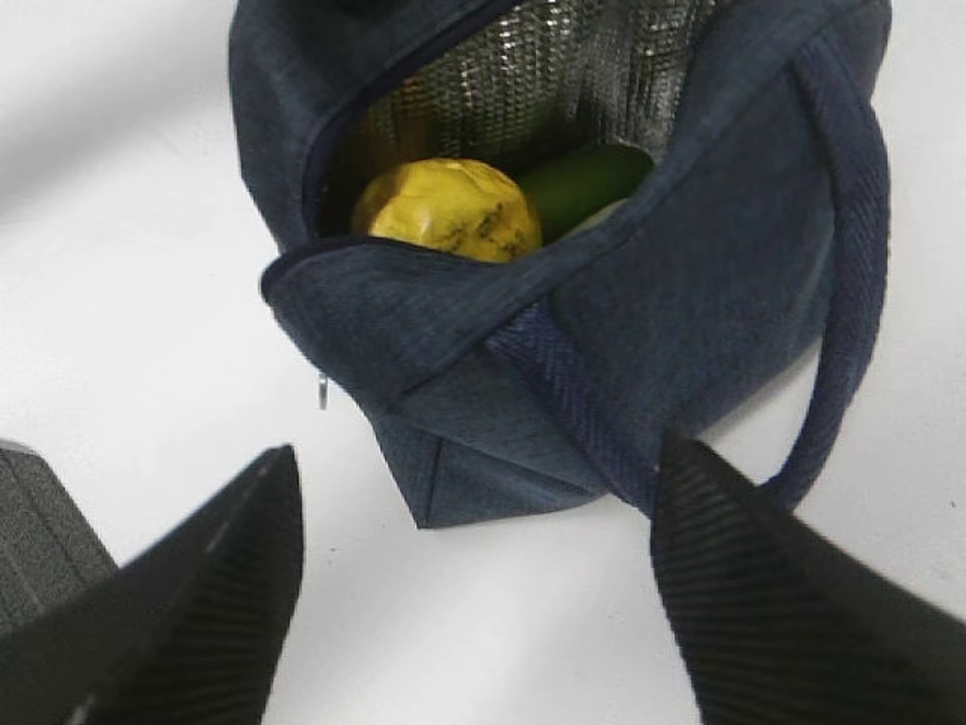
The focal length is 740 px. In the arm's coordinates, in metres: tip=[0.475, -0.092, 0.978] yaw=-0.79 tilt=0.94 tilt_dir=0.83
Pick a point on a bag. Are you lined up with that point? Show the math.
Bag: at (604, 348)
Going straight down, the gripper lands at: (508, 648)
Gap right in the image ≈ 0.031 m
Gap up in the image ≈ 0.054 m
Image right, in the arm's axes = (cos(yaw), sin(yaw)) = (cos(-0.79), sin(-0.79)) = (0.704, -0.710)
Image up, in the arm's axes = (-sin(yaw), cos(yaw)) = (0.710, 0.704)
Move = gap right × image right + gap up × image up = 0.031 × (0.704, -0.710) + 0.054 × (0.710, 0.704) = (0.060, 0.016) m
Target = tip + move = (0.475, -0.092) + (0.060, 0.016) = (0.535, -0.076) m
Length of the move = √(0.060² + 0.016²) = 0.062 m
Lined up (within 0.02 m)? 0.062 ≥ 0.02, so no
